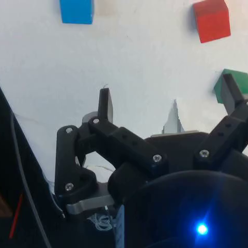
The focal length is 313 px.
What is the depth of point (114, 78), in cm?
64.9
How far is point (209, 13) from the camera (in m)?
0.497
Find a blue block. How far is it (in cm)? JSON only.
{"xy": [76, 11], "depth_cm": 49.7}
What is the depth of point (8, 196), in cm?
124.6
